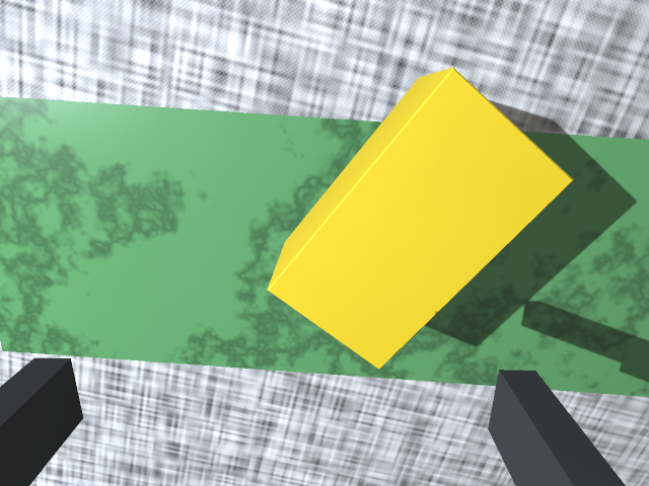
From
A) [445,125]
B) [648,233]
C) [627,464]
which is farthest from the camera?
[627,464]

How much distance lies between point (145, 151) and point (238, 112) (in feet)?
0.237

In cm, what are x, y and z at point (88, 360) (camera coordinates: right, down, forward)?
(-20.0, 10.0, 34.1)

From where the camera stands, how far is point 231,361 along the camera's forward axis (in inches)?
13.23

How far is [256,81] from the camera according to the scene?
26.4 cm

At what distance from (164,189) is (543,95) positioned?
10.45 inches

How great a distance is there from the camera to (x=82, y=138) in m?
0.278

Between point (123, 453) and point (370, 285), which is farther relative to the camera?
point (123, 453)

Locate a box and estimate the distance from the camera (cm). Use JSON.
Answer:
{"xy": [414, 217], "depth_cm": 20.5}

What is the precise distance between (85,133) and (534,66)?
302 millimetres

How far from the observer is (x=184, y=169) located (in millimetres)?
284

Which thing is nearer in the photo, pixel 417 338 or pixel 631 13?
pixel 631 13

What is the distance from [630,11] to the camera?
0.244 meters

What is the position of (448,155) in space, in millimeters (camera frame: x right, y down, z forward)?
(60, -42, 194)

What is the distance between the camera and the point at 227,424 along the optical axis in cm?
35.9

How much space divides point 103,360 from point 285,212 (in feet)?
0.678

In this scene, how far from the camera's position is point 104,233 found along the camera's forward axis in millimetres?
301

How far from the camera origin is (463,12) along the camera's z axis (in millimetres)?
247
